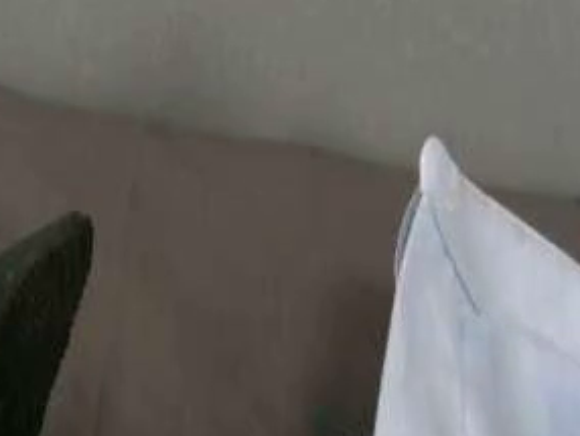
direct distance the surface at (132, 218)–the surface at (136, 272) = 2 centimeters.
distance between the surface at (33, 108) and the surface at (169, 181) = 7 centimeters.
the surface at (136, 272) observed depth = 25 centimeters.
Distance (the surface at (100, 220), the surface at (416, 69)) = 15 centimeters.
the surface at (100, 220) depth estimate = 26 centimeters.
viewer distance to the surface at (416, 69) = 31 centimeters.
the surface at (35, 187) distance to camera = 26 centimeters.
